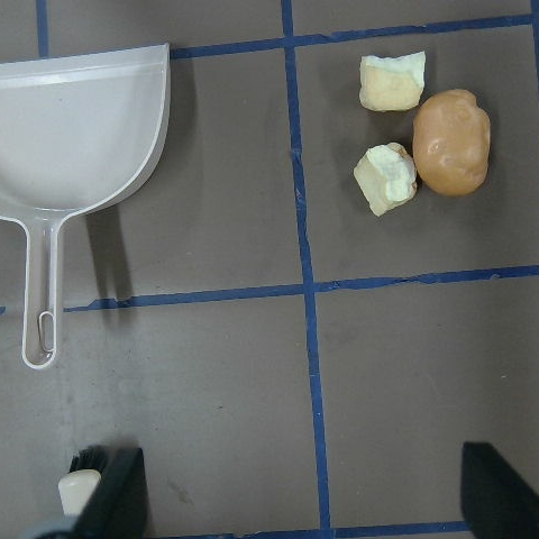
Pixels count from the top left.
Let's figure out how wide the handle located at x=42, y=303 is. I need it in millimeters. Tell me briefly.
The handle located at x=42, y=303: about 30 mm.

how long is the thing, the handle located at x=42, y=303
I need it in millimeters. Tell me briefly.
My estimate is 127 mm.

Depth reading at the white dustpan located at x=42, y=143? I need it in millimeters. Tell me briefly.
512 mm.

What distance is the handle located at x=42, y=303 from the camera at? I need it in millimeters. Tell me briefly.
Somewhere near 453 mm.

